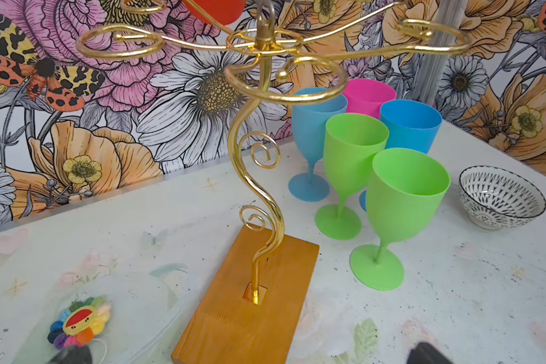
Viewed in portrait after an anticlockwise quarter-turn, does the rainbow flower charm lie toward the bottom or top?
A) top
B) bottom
B
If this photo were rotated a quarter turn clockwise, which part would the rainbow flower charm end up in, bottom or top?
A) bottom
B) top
B
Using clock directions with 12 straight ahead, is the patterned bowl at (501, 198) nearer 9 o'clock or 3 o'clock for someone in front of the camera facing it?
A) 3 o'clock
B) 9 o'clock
B
